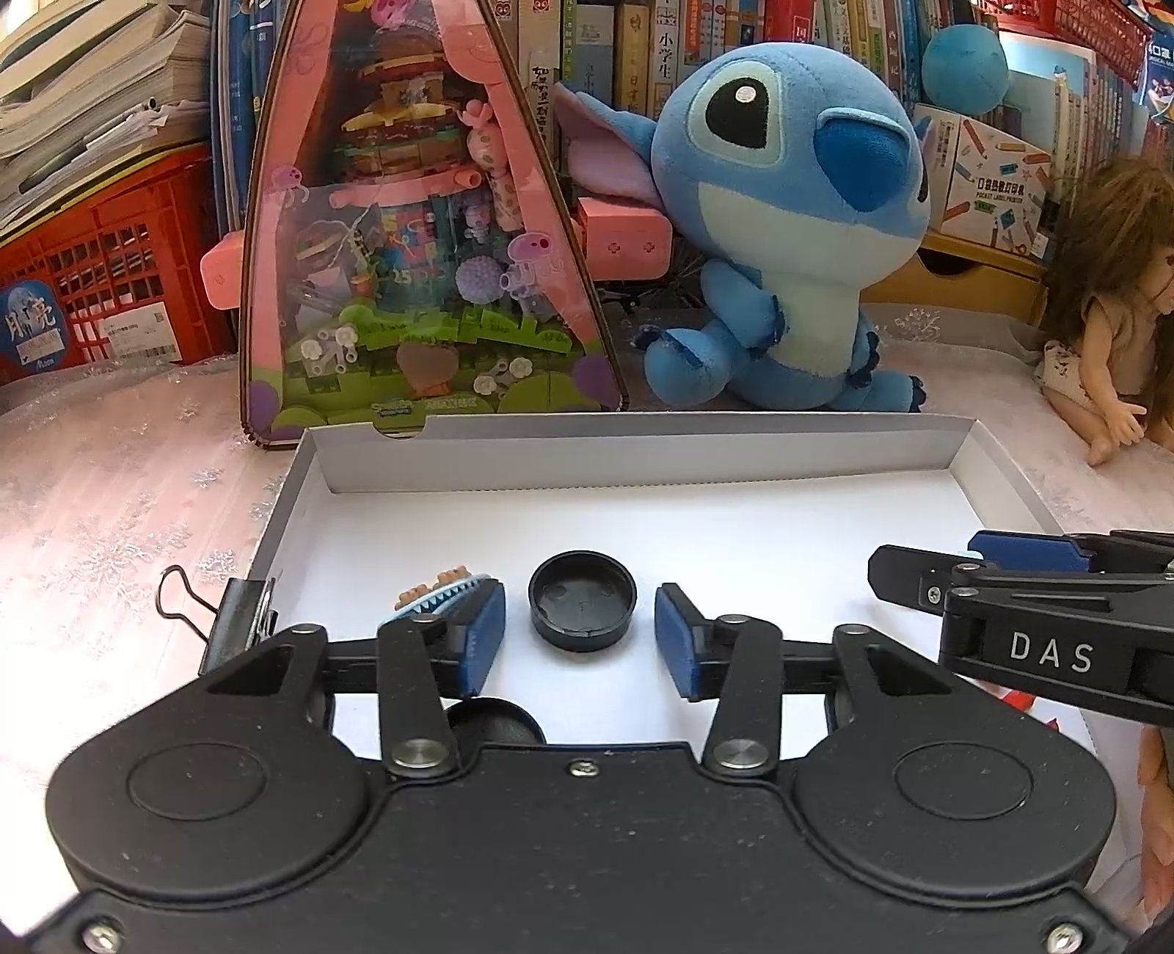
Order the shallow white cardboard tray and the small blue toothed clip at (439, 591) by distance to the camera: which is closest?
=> The small blue toothed clip
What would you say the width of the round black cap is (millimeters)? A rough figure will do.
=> Roughly 34 millimeters
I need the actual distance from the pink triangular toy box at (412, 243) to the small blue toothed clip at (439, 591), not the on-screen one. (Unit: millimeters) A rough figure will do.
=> Roughly 140 millimeters
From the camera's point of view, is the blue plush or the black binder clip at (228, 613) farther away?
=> The blue plush
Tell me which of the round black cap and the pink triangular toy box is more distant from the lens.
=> The pink triangular toy box
